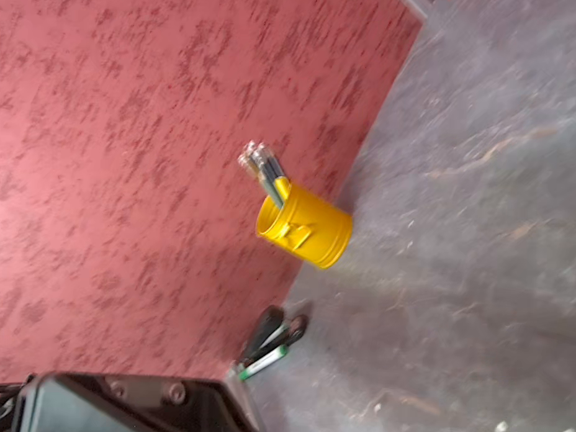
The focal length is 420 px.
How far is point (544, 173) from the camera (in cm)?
37.8
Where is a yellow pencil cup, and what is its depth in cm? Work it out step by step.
Pixel: (308, 227)
Endpoints: (264, 202), (345, 246)
Size in the image = √((345 - 264)² + (246 - 202)²) = 92 px
Real size ≈ 14.1 cm
Distance = focal length × real size / size in the image = 420 × 14.1 / 92 = 64.4 cm
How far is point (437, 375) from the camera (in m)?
0.389
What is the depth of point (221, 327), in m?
0.796
